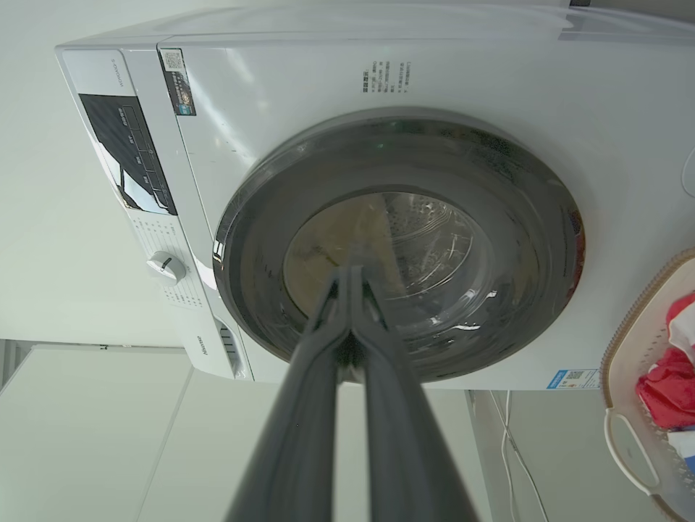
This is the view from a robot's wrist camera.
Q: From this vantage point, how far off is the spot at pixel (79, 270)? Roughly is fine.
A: Approximately 49 inches
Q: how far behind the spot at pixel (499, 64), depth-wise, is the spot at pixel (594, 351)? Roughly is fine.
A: Approximately 11 inches
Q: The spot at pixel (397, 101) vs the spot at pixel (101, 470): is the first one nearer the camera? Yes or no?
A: Yes
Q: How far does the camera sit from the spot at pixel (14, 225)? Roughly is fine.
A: Approximately 44 inches
